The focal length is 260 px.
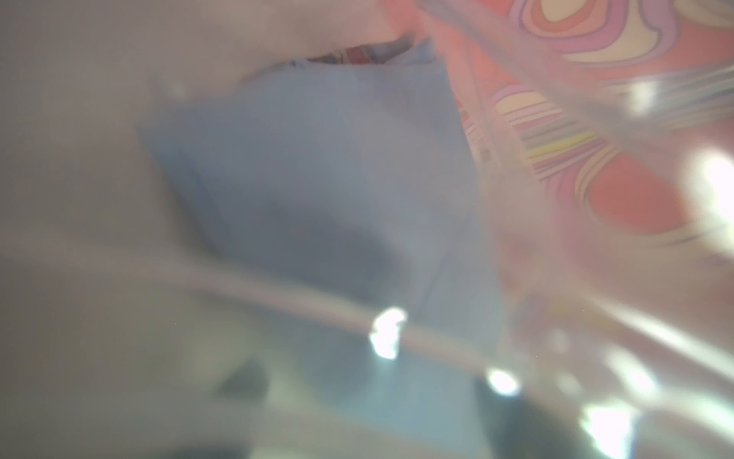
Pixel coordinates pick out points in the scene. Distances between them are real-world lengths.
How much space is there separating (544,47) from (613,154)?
0.828ft

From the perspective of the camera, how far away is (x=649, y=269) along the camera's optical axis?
42.6cm

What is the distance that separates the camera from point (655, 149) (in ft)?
1.481

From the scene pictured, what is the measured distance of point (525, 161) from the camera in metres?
0.575

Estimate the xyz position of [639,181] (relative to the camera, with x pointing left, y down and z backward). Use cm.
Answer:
(-48.4, -7.4, -45.6)

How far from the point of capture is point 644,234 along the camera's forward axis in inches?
17.24

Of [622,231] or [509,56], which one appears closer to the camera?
[509,56]

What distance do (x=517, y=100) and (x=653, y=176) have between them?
26.1cm

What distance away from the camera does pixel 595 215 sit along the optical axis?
48.6 centimetres

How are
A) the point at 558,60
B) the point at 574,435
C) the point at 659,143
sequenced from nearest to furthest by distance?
the point at 574,435
the point at 558,60
the point at 659,143

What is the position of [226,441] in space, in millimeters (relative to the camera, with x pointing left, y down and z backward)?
(45, 64, -80)

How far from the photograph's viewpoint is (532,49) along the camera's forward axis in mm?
397

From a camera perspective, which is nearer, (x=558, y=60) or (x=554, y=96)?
(x=558, y=60)

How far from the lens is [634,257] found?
44.1 cm

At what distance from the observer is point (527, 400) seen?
380mm

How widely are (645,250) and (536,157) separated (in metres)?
0.243

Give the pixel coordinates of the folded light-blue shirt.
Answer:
(317,179)

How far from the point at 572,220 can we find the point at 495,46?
0.343 metres
